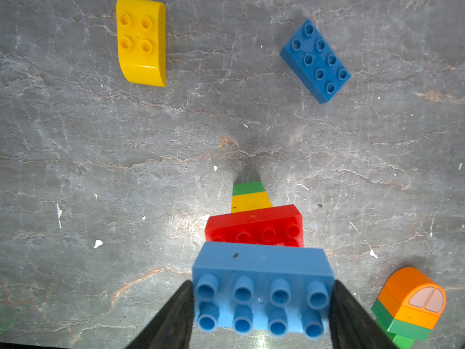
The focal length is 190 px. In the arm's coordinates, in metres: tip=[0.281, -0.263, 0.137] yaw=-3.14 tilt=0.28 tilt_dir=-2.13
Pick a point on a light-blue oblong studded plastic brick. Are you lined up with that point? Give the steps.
Light-blue oblong studded plastic brick: at (260, 262)
Where the gripper would land: (261, 287)
Error right in the picture ≈ -0.001 m
Error up in the picture ≈ 0.015 m
Picture right, in the arm's axes = (cos(yaw), sin(yaw)) = (cos(-3.14), sin(-3.14)) = (-1.000, -0.002)
Picture up, in the arm's axes = (-sin(yaw), cos(yaw)) = (0.002, -1.000)
Move = error right × picture right + error up × picture up = -0.001 × (-1.000, -0.002) + 0.015 × (0.002, -1.000) = (0.001, -0.015) m
New position = tip + move = (0.281, -0.263) + (0.001, -0.015) = (0.282, -0.278) m
Length of the move = √(0.001² + (-0.015)²) = 0.015 m
Lined up (within 0.02 m)? 0.015 < 0.02, so yes
